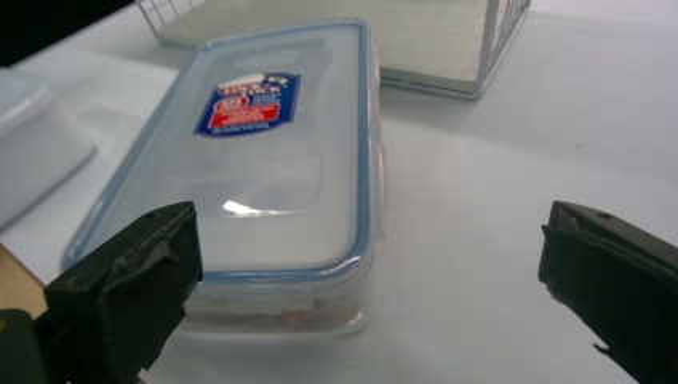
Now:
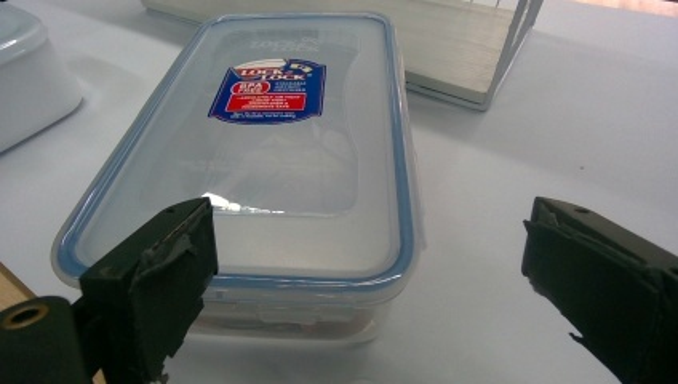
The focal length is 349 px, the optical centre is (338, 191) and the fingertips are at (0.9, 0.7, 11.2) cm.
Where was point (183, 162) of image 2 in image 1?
[170, 177]
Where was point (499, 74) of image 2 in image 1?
[489, 61]
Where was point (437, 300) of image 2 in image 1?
[425, 289]
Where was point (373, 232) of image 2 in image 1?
[334, 225]
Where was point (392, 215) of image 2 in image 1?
[352, 207]
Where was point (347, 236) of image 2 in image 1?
[310, 230]
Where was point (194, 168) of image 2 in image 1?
[179, 182]
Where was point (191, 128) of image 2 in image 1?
[178, 147]
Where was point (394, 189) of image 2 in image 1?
[355, 184]
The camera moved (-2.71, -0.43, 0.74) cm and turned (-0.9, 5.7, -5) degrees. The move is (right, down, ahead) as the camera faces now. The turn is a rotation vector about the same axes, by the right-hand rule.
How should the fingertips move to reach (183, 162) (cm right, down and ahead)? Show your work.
Same point in image 1: (170, 177)
Lens distortion: small
With the camera's turn undone = (170, 177) rotated by (0.9, -5.7, 5) degrees = (127, 154)
Parallax in x = 127 - 183 = -56 px
Pixels from centre = 127 - 338 = -211 px
Depth = (focal length * move right - pixels from centre * move ahead) / parallax = (349 * (-2.71) - (-211) * 0.74) / (-56) = (-945.79 - (-156.14)) / (-56) = -789.65 / (-56) = 14.1 cm
Right of the camera = (x - centre x) * depth / focal length = (183 - 338) * 14.1 / 349 = -6.3 cm
Down from the camera = (y - centre y) * depth / focal length = (162 - 191) * 14.1 / 349 = -1.2 cm
Offset = (right, down, depth) - fingertips = (-6.3, -1.2, 14.1) - (0.9, 0.7, 11.2) = (-7.2, -1.9, 2.9) cm
If I closed now, would that point be between the fingertips? no
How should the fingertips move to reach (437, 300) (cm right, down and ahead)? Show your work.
Same point in image 1: (425, 289)
Lens distortion: small
With the camera's turn undone = (425, 289) rotated by (0.9, -5.7, 5) degrees = (380, 287)
Parallax in x = 380 - 437 = -57 px
Pixels from centre = 380 - 338 = 42 px
Depth = (focal length * move right - pixels from centre * move ahead) / parallax = (349 * (-2.71) - 42 * 0.74) / (-57) = (-945.79 - 31.08) / (-57) = -976.87 / (-57) = 17.1 cm
Right of the camera = (x - centre x) * depth / focal length = (437 - 338) * 17.1 / 349 = 4.9 cm
Down from the camera = (y - centre y) * depth / focal length = (300 - 191) * 17.1 / 349 = 5.3 cm
Offset = (right, down, depth) - fingertips = (4.9, 5.3, 17.1) - (0.9, 0.7, 11.2) = (4.0, 4.6, 5.9) cm
If I closed now, would that point be between the fingertips? no
